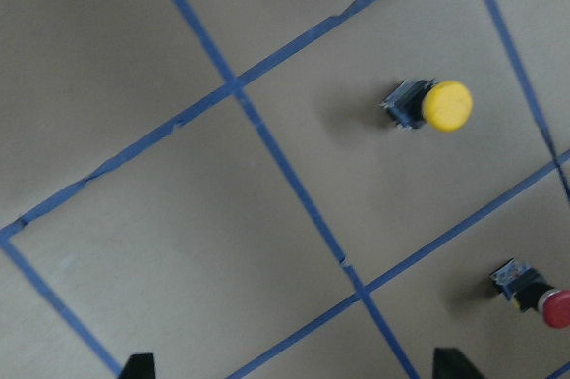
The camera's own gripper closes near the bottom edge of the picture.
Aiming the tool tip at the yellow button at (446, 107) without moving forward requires 0.129 m to the right and 0.108 m up.
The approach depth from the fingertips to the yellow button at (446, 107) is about 0.190 m.
